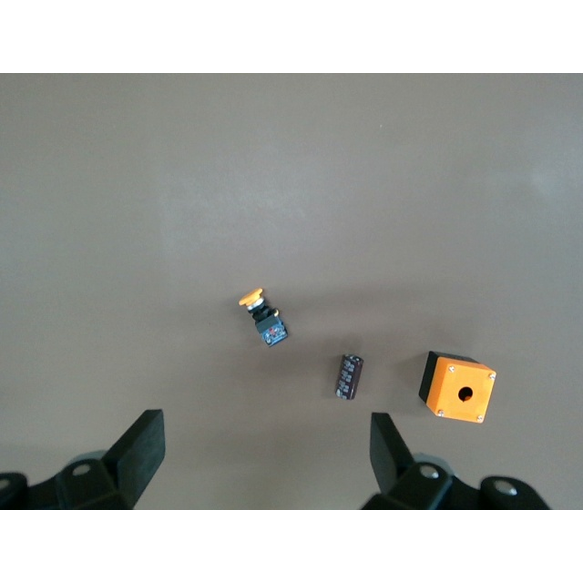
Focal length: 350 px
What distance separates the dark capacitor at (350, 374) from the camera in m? ~0.517 metres
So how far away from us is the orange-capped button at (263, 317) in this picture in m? ~0.502 metres
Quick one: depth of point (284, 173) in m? ~0.499 metres
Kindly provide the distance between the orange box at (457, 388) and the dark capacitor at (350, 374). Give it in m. ~0.149 metres
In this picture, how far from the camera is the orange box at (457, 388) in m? ~0.487 metres
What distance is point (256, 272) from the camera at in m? ~0.519 metres
